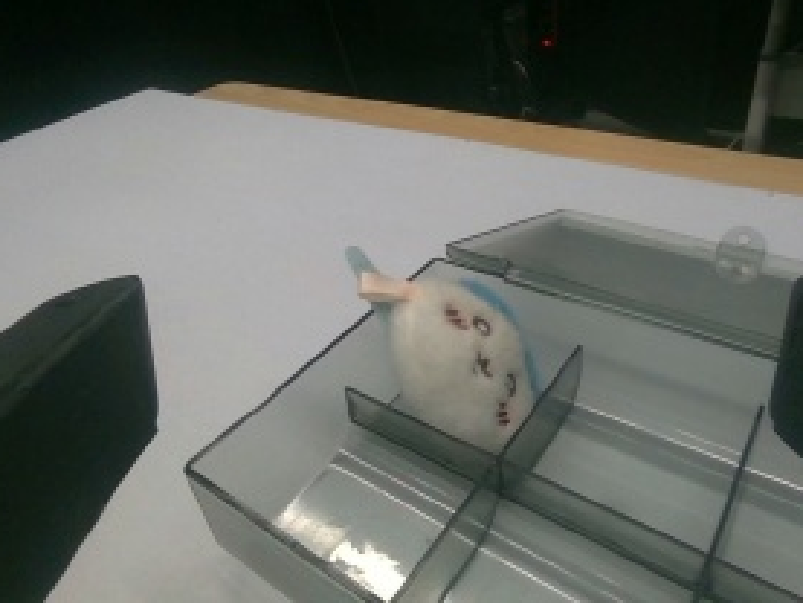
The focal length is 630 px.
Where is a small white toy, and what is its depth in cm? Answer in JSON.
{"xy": [471, 387], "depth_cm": 19.3}
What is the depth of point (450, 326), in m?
0.20
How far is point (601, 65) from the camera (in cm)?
201.7
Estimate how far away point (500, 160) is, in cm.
42.7
